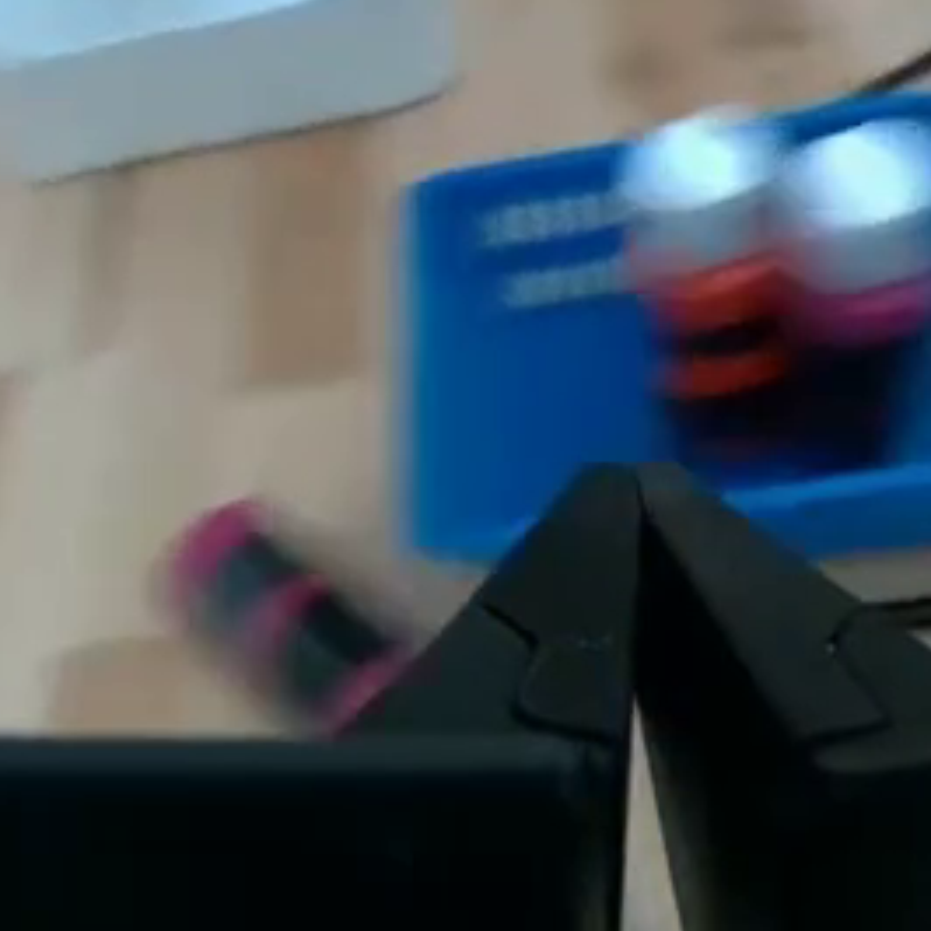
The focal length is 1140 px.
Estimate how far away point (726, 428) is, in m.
0.30
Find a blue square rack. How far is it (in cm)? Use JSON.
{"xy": [530, 393], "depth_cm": 33.3}
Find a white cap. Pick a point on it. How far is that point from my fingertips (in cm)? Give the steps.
Where the fingertips would meet: pixel (637, 509), depth: about 10.9 cm
White cap: pixel (862, 197), depth: about 22.8 cm
Forward = object depth - fingertip depth = 22.8 - 10.9 = 11.9 cm
Right of the fingertips: about 5.7 cm
Down from the fingertips: about -4.2 cm
Distance = sqrt(forward^2 + right^2 + down^2) = sqrt(11.9^2 + 5.7^2 + (-4.2)^2) = 13.8 cm
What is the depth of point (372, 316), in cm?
36.3
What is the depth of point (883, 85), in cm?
38.8
